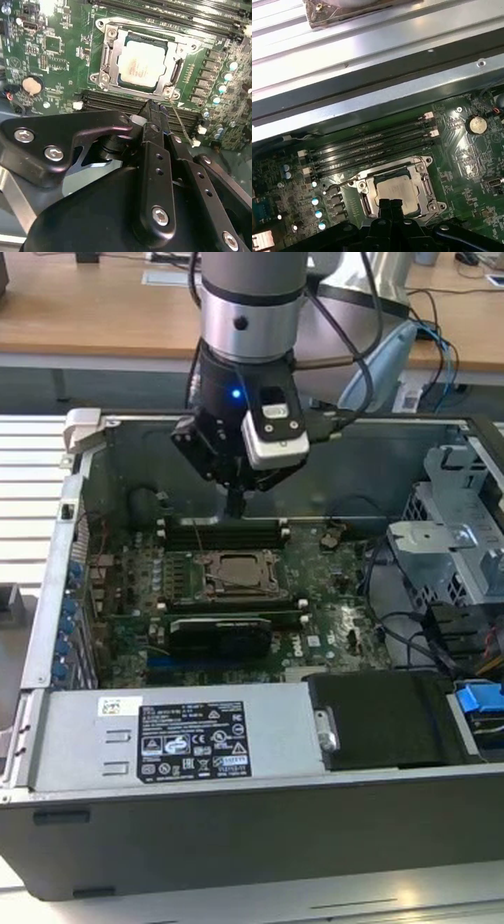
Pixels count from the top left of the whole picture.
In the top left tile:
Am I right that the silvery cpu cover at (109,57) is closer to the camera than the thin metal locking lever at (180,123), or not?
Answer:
yep
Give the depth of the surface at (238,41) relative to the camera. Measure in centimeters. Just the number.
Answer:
18.4
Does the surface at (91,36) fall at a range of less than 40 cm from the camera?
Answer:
yep
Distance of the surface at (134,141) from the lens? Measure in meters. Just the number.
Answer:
0.112
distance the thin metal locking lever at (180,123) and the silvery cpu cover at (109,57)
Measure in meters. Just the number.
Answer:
0.114
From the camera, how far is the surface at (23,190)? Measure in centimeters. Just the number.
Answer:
6.7
